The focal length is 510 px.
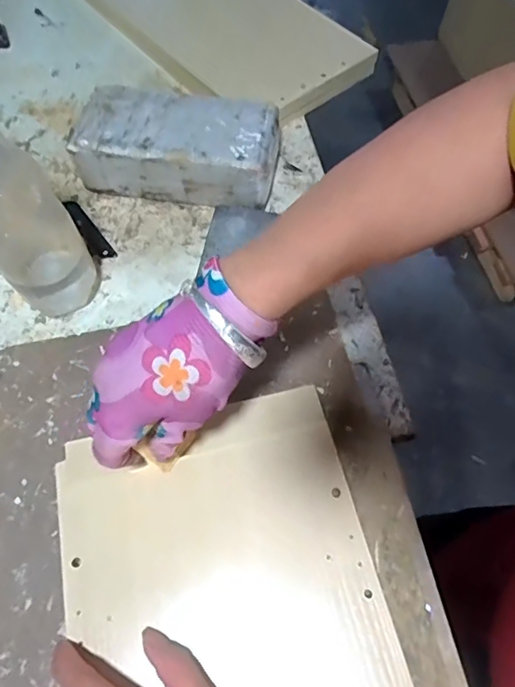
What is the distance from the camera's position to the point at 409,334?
1444mm

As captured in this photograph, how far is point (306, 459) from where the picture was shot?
0.361 m

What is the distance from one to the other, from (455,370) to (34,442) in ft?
4.099

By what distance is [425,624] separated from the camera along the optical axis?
0.353m

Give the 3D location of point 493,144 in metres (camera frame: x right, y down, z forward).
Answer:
(0.136, -0.115, 0.293)

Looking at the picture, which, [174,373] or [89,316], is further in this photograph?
[89,316]

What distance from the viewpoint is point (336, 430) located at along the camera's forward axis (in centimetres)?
41.9

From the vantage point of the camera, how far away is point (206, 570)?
1.088 ft

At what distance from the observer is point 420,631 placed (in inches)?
13.79

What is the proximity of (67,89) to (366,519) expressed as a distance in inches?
25.00

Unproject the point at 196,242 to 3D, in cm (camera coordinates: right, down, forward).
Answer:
(-6.4, -10.7, 53.6)

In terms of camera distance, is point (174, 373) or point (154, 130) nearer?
point (174, 373)

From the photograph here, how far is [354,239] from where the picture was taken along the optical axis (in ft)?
0.888

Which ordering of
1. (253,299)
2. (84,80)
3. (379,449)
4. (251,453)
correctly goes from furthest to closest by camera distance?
(84,80), (379,449), (251,453), (253,299)

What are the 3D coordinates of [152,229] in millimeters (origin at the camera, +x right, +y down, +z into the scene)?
(-113, -122, 546)

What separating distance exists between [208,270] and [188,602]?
0.691 ft

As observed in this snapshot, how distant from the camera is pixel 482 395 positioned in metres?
1.402

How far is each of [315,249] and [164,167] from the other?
304 mm

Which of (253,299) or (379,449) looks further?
(379,449)

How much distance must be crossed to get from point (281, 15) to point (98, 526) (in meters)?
0.670

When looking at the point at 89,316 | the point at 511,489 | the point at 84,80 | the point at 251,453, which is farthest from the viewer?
the point at 511,489

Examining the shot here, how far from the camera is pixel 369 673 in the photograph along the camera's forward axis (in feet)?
1.001

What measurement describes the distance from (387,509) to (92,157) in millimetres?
438
